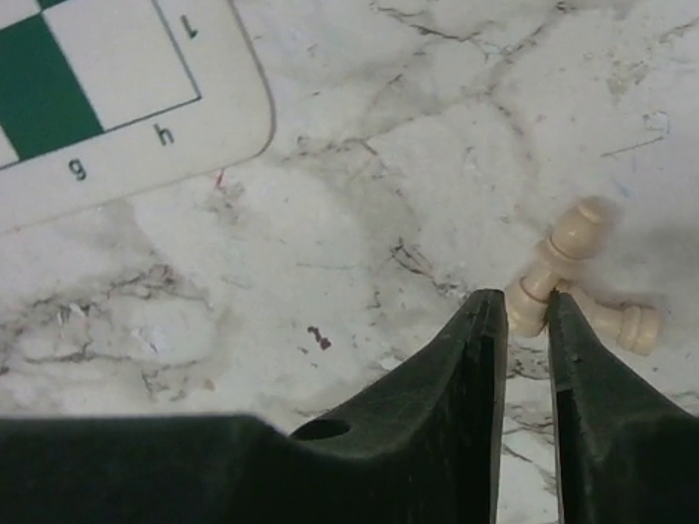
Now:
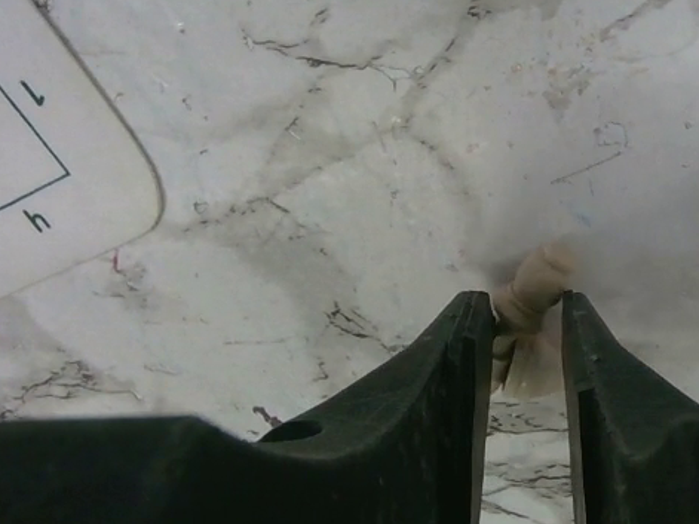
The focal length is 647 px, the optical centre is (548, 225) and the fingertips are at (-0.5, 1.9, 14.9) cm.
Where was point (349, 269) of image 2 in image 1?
[417, 210]
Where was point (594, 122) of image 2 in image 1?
[645, 109]
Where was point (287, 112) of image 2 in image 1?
[393, 69]
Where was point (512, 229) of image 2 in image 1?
[562, 191]
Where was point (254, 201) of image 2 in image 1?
[350, 141]
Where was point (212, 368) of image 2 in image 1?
[280, 286]
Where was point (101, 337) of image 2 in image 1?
[190, 246]
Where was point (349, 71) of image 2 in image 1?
[451, 42]
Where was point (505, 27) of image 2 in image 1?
[584, 22]
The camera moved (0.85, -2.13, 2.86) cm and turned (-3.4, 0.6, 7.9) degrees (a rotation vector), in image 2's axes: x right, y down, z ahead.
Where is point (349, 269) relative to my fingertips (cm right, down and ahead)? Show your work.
Same point in image 1: (417, 210)
Lens distortion: small
Without the rotation = (417, 210) rotated by (3.4, -0.6, -7.9) degrees = (406, 190)
Disparity in y = 190 - 269 = -79 px
Pixels from centre = 190 - 225 = -35 px
Depth = (focal length * move down - pixels from centre * move ahead) / disparity = (647 * (-2.13) - (-35) * 2.86) / (-79) = (-1378.11 - (-100.1)) / (-79) = -1278.01 / (-79) = 16.2 cm
Right of the camera = (x - centre x) * depth / focal length = (349 - 548) * 16.2 / 647 = -5.0 cm
Down from the camera = (y - centre y) * depth / focal length = (269 - 225) * 16.2 / 647 = 1.1 cm
From the fingertips = (right, down, depth) - fingertips = (-5.0, 1.1, 16.2) - (-0.5, 1.9, 14.9) = (-4.5, -0.8, 1.3) cm
Would the fingertips close on that exact spot? maybe
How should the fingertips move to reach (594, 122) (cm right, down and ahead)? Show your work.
Same point in image 1: (645, 109)
Lens distortion: small
Without the rotation = (645, 109) rotated by (3.4, -0.6, -7.9) degrees = (620, 57)
Disparity in y = 57 - 122 = -65 px
Pixels from centre = 57 - 225 = -168 px
Depth = (focal length * move down - pixels from centre * move ahead) / disparity = (647 * (-2.13) - (-168) * 2.86) / (-65) = (-1378.11 - (-480.48)) / (-65) = -897.63 / (-65) = 13.8 cm
Right of the camera = (x - centre x) * depth / focal length = (594 - 548) * 13.8 / 647 = 1.0 cm
Down from the camera = (y - centre y) * depth / focal length = (122 - 225) * 13.8 / 647 = -2.2 cm
From the fingertips = (right, down, depth) - fingertips = (1.0, -2.2, 13.8) - (-0.5, 1.9, 14.9) = (1.5, -4.1, -1.1) cm
Would the fingertips close on that exact spot? no
